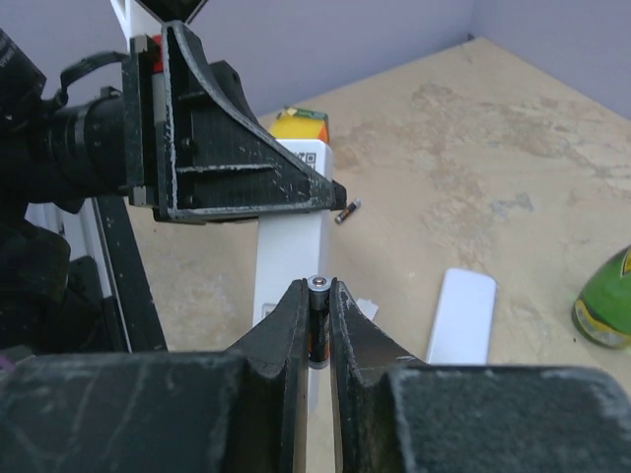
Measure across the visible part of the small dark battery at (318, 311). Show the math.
Actual span ≈ 3.5 cm
Edges: (318, 277), (318, 369)
Apparent span = 369 - 277 = 92 px
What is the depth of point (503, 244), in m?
0.451
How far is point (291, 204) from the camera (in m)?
0.194
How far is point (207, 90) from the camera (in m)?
0.191
